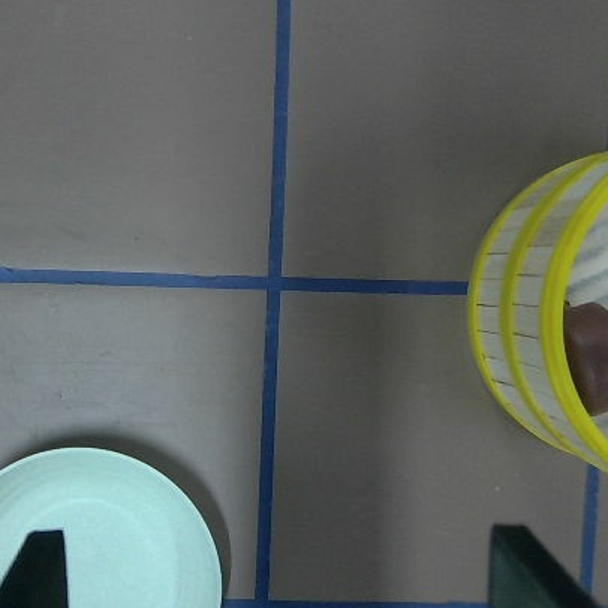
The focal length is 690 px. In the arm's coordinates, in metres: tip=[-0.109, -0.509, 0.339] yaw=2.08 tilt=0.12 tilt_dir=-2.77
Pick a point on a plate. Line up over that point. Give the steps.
Plate: pixel (144, 571)
Spot straight below the gripper: (233, 377)
Gap right in the picture ≈ -0.068 m
Gap up in the picture ≈ -0.141 m
Picture right, in the arm's axes = (cos(yaw), sin(yaw)) = (cos(2.08), sin(2.08)) = (-0.487, 0.873)
Picture up, in the arm's axes = (-sin(yaw), cos(yaw)) = (-0.873, -0.487)
Move = gap right * picture right + gap up * picture up = -0.068 * (-0.487, 0.873) + (-0.141) * (-0.873, -0.487) = (0.156, 0.009) m
New position = tip + move = (-0.109, -0.509) + (0.156, 0.009) = (0.047, -0.500) m
Distance to move = sqrt(0.156^2 + 0.009^2) = 0.156 m
Lined up before moving (within 0.02 m)? 0.156 >= 0.02, so no
